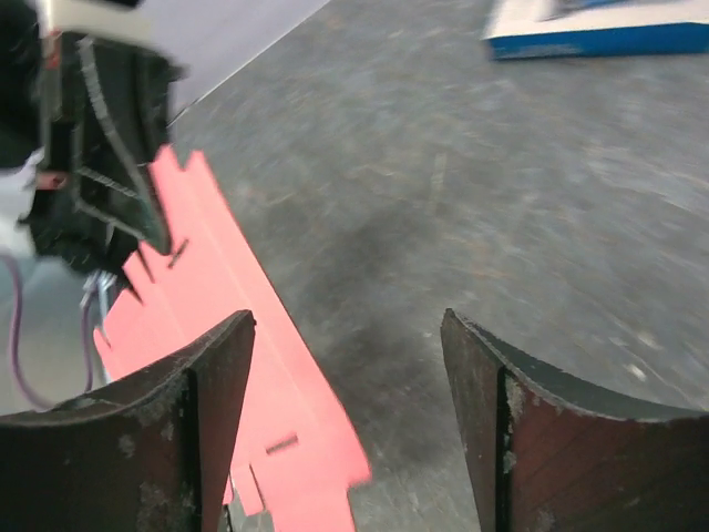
Input: After going 0.16 metres forward, am I still short of the box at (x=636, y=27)? Return JSON.
Output: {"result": true}
Input: Work out how far left or right the box is from the claw. (Unit: metres) No need to be exact. Return JSON. Positive means right.
Output: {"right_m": 0.25}
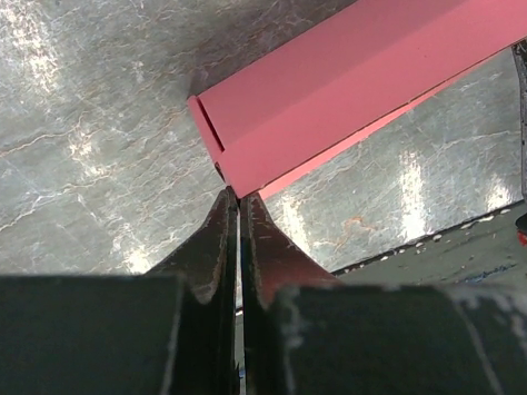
Input: After going 0.07 metres forward, am I still short of the paper box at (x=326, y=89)? Return JSON.
Output: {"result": false}
Input: Work out how far left or right the paper box is from the claw. (Unit: metres) No need to be exact. Return JSON. Positive means right.
Output: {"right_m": 0.03}
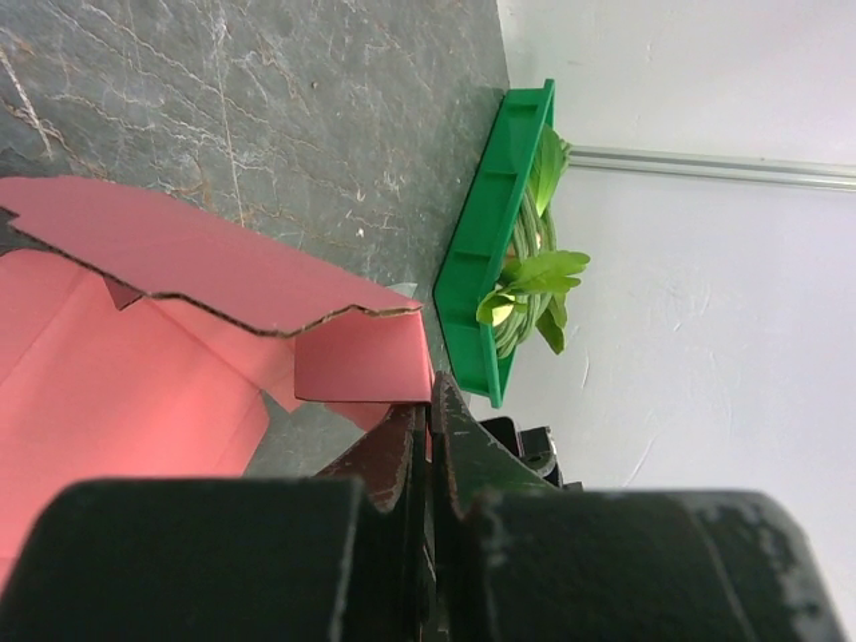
Input: After going 0.056 metres forward, am I still short of the paper box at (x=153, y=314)? Return JSON.
Output: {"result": false}
Input: Work out how far left or right the paper box is from the claw. (Unit: metres) No need to be exact. Return JSON. Positive means right.
Output: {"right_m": -0.10}
